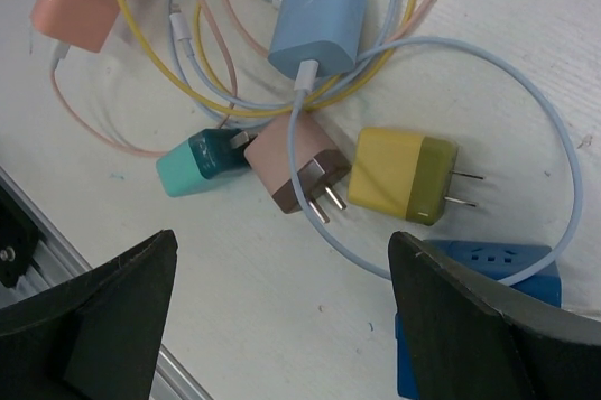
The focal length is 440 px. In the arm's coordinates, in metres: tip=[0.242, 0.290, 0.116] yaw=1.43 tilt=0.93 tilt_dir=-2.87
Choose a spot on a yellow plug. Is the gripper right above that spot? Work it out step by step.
Yellow plug: pixel (403, 170)
Where the gripper would land: (375, 213)
Offset right in the picture ≈ 0.022 m
Offset up in the picture ≈ 0.023 m
Picture right, in the arm's axes = (cos(yaw), sin(yaw)) = (cos(1.43), sin(1.43)) = (0.140, 0.990)
Picture up, in the arm's axes = (-sin(yaw), cos(yaw)) = (-0.990, 0.140)
Move = offset right × picture right + offset up × picture up = 0.022 × (0.140, 0.990) + 0.023 × (-0.990, 0.140) = (-0.020, 0.025) m
Goal = tip + move = (0.242, 0.290) + (-0.020, 0.025) = (0.222, 0.315) m
Length of the move = √((-0.020)² + 0.025²) = 0.032 m
Lined up (within 0.02 m)? 0.032 ≥ 0.02, so no
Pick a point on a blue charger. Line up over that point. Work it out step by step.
Blue charger: pixel (495, 260)
Where the gripper would land: (375, 213)
Offset right in the picture ≈ 0.063 m
Offset up in the picture ≈ -0.014 m
Picture right, in the arm's axes = (cos(yaw), sin(yaw)) = (cos(1.43), sin(1.43)) = (0.140, 0.990)
Picture up, in the arm's axes = (-sin(yaw), cos(yaw)) = (-0.990, 0.140)
Move = offset right × picture right + offset up × picture up = 0.063 × (0.140, 0.990) + (-0.014) × (-0.990, 0.140) = (0.023, 0.060) m
Goal = tip + move = (0.242, 0.290) + (0.023, 0.060) = (0.265, 0.350) m
Length of the move = √(0.023² + 0.060²) = 0.064 m
Lined up before moving (within 0.02 m)? 0.064 ≥ 0.02, so no
